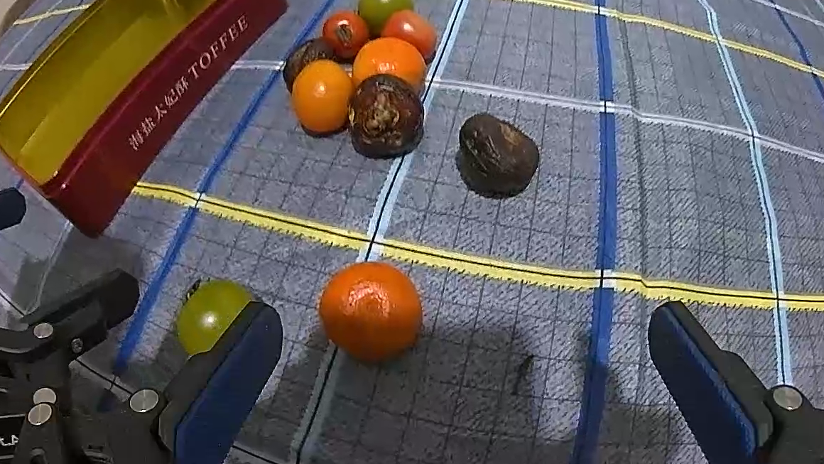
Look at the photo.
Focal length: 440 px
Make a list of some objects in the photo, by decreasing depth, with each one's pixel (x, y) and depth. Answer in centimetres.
- red tomato: [346, 32]; 24.7 cm
- red tomato: [409, 26]; 24.7 cm
- dark brown dried fruit: [315, 49]; 23.9 cm
- dark brown dried fruit: [386, 115]; 19.9 cm
- dark brown dried fruit: [495, 158]; 18.9 cm
- green tomato: [212, 307]; 14.0 cm

